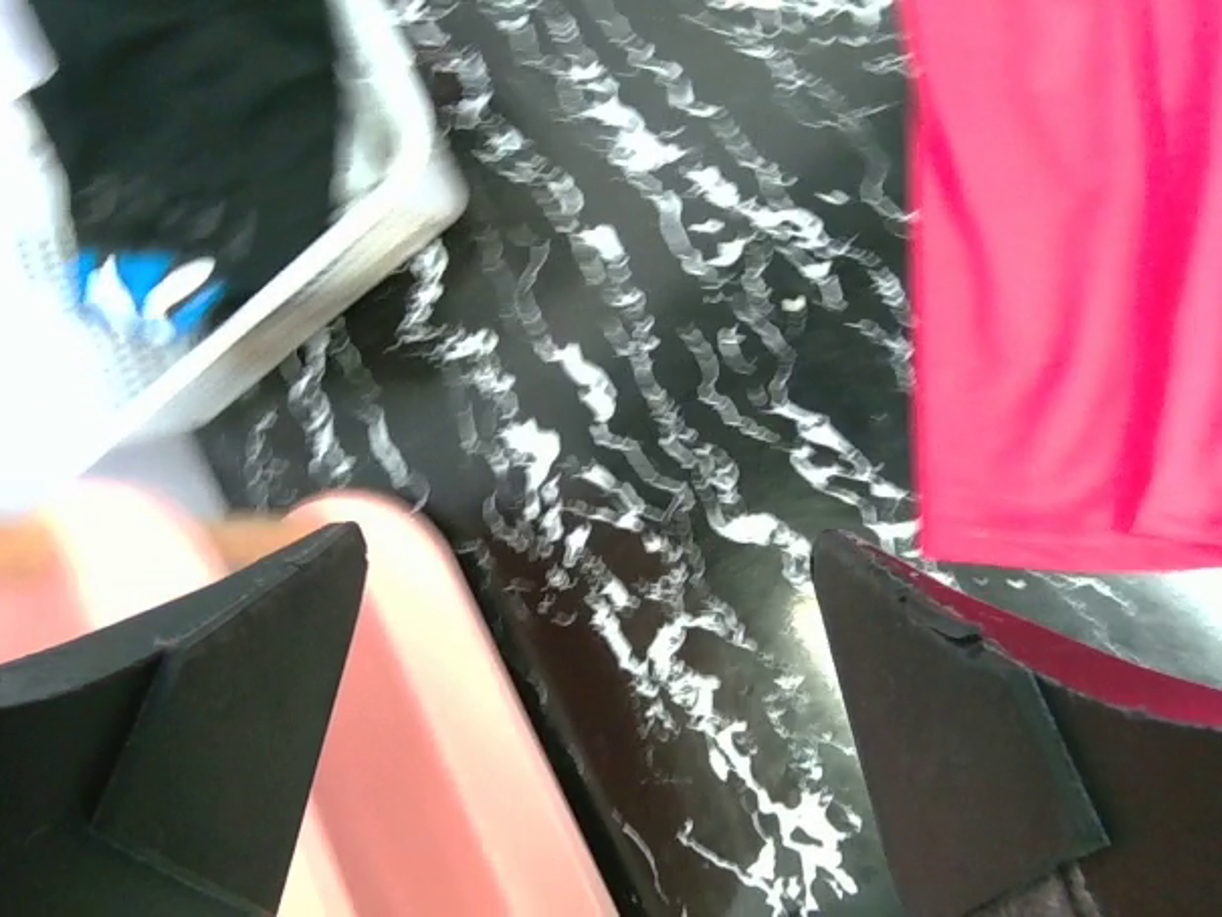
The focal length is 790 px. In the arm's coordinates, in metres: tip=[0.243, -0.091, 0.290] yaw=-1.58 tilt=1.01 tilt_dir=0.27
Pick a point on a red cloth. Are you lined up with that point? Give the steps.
Red cloth: pixel (1077, 128)
Where the gripper would land if it went straight down: (814, 522)
Error right in the picture ~ 0.124 m
Error up in the picture ~ 0.184 m
Picture right, in the arm's axes = (cos(yaw), sin(yaw)) = (cos(-1.58), sin(-1.58)) = (-0.009, -1.000)
Picture up, in the arm's axes = (-sin(yaw), cos(yaw)) = (1.000, -0.009)
Move = error right * picture right + error up * picture up = 0.124 * (-0.009, -1.000) + 0.184 * (1.000, -0.009) = (0.183, -0.126) m
Goal = tip + move = (0.243, -0.091) + (0.183, -0.126) = (0.426, -0.217) m
Length of the move = sqrt(0.183**2 + (-0.126)**2) = 0.222 m
Lined up (within 0.02 m)? 0.222 >= 0.02, so no
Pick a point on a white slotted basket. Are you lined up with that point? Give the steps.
White slotted basket: pixel (409, 174)
Where the gripper would land if it went straight down: (814, 522)
Error right in the picture ~ -0.185 m
Error up in the picture ~ 0.175 m
Picture right, in the arm's axes = (cos(yaw), sin(yaw)) = (cos(-1.58), sin(-1.58)) = (-0.009, -1.000)
Picture up, in the arm's axes = (-sin(yaw), cos(yaw)) = (1.000, -0.009)
Move = error right * picture right + error up * picture up = -0.185 * (-0.009, -1.000) + 0.175 * (1.000, -0.009) = (0.177, 0.183) m
Goal = tip + move = (0.243, -0.091) + (0.177, 0.183) = (0.420, 0.092) m
Length of the move = sqrt(0.177**2 + 0.183**2) = 0.255 m
Lined up (within 0.02 m)? 0.255 >= 0.02, so no
